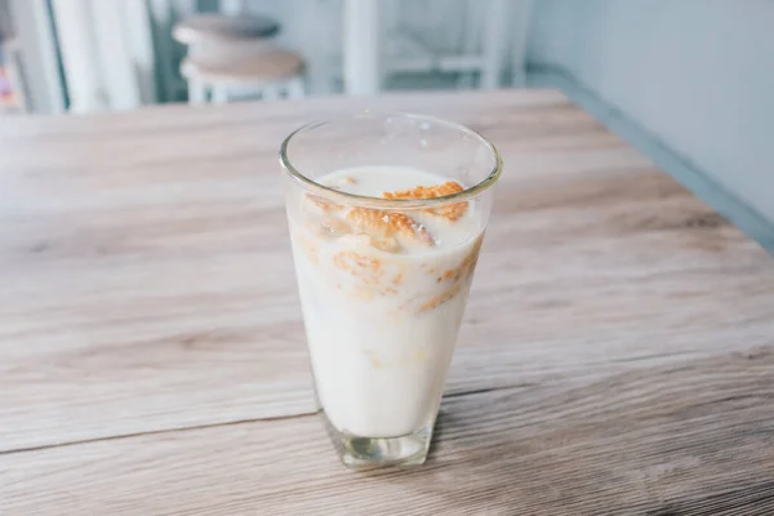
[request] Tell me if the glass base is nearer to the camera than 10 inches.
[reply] No
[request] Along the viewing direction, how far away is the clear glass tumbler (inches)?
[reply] Roughly 16.8 inches
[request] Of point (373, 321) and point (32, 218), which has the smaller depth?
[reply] Point (373, 321)
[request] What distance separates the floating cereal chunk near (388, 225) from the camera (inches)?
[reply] Roughly 16.7 inches
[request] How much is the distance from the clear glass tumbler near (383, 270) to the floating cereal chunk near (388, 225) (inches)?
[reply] Roughly 0.7 inches
